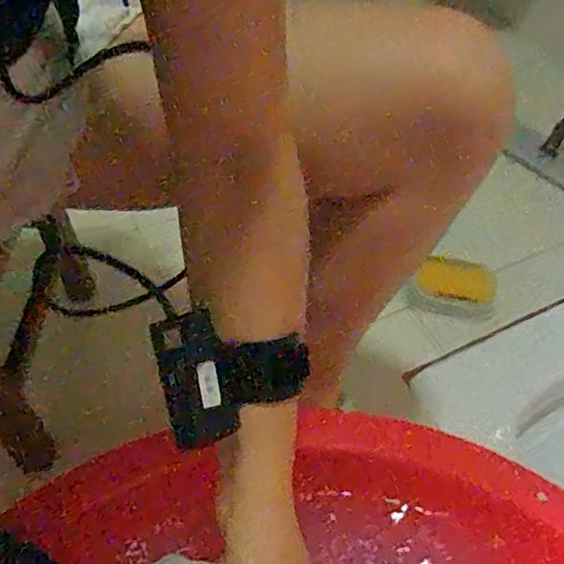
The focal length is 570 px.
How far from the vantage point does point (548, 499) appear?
49.8cm

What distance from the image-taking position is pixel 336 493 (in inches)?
21.16

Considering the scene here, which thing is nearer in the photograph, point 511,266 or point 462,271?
point 462,271

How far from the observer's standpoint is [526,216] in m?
1.113

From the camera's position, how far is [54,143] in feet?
1.396

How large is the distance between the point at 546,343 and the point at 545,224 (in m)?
0.288

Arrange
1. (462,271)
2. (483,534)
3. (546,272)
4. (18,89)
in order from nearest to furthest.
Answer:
(18,89)
(483,534)
(462,271)
(546,272)

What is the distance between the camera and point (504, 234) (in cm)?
113.7

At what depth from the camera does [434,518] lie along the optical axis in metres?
0.516

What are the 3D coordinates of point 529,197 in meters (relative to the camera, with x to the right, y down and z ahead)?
(0.486, -0.166, 1.116)

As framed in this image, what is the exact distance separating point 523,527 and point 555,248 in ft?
2.321

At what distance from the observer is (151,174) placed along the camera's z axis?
1.476 feet

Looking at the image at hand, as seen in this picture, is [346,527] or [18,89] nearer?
[18,89]

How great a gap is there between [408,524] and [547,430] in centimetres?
82.1

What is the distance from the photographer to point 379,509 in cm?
52.9

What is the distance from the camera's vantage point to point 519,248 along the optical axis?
3.680 ft

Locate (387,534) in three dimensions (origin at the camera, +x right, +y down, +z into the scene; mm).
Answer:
(96, 229, 520)

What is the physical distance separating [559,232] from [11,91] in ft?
3.227

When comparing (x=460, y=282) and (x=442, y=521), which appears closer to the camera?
(x=442, y=521)

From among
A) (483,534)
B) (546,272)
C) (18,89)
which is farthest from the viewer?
(546,272)

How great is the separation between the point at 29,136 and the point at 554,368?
1.137 metres

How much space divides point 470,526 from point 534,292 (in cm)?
70.1

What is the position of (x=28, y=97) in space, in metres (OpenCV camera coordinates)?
(-0.179, -0.130, 0.407)
